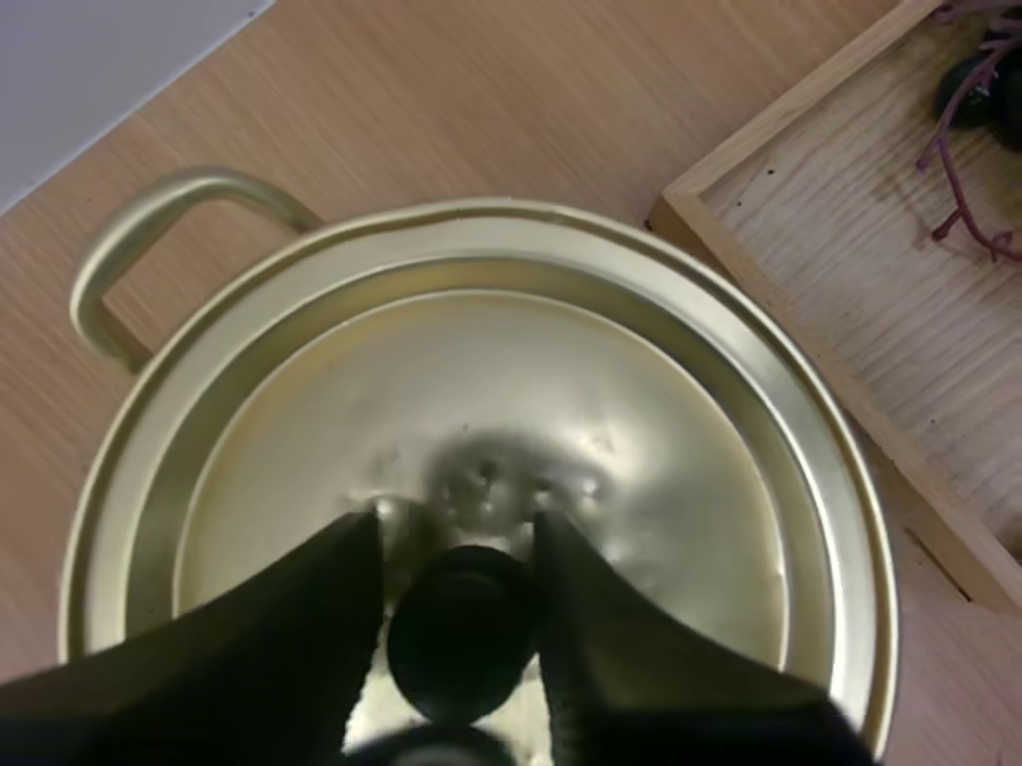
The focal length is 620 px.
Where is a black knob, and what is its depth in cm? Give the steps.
Location: (465, 631)
Edges: (414, 707), (515, 562)
Size in pixels = √((515 - 414)² + (707 - 562)²) = 177 px
Physical size ≈ 3.1 cm
Distance from the camera = focal length · physical size / size in pixels = 620 · 3.1 / 177 = 10.9 cm
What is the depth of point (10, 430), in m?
0.21
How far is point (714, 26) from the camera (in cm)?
21.6
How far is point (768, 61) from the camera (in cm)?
21.4
